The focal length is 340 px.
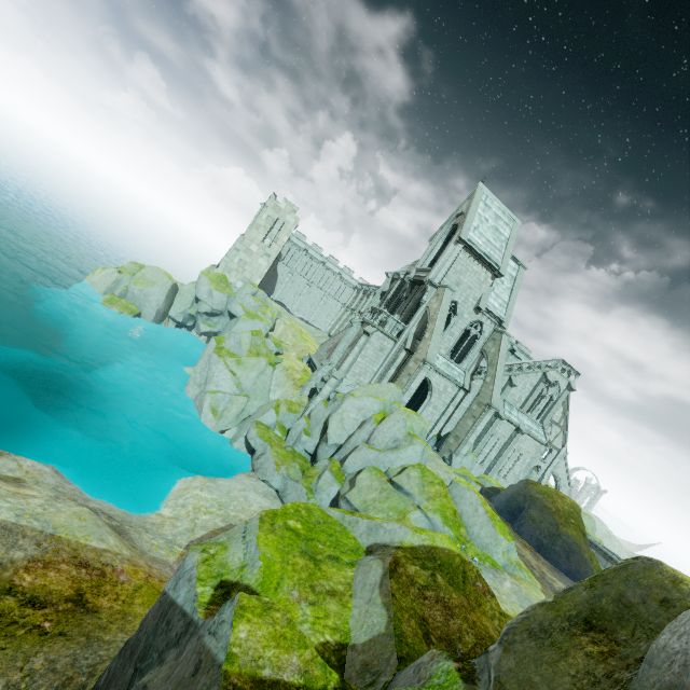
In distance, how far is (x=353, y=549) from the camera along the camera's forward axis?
6227 millimetres

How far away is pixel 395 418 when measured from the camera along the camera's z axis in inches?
784

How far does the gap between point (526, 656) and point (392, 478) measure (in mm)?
14721

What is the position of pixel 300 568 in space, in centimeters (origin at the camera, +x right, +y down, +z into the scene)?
(-68, 340, 524)

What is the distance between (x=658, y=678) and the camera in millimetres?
2135

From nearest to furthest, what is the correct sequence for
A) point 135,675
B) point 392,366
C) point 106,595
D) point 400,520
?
point 135,675 → point 106,595 → point 400,520 → point 392,366

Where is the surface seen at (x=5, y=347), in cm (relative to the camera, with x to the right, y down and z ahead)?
(-2537, 20, 2581)

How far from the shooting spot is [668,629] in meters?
2.36

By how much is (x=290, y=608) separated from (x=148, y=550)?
34.6ft

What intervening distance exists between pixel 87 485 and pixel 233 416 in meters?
11.6

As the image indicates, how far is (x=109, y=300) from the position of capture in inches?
1447

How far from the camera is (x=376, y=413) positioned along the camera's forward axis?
22750mm

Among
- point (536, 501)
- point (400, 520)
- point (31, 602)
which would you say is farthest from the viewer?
point (536, 501)

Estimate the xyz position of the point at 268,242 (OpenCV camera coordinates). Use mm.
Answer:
(-10265, -13905, 46594)

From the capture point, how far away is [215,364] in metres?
27.5

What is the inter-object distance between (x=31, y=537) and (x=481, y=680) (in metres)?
9.78

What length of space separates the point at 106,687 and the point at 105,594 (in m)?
3.18

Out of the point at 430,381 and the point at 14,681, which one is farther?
the point at 430,381

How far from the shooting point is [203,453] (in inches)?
977

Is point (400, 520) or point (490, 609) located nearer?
point (490, 609)

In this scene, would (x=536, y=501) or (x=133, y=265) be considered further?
(x=133, y=265)

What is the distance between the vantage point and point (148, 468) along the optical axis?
20453mm

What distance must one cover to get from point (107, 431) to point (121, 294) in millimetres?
21492
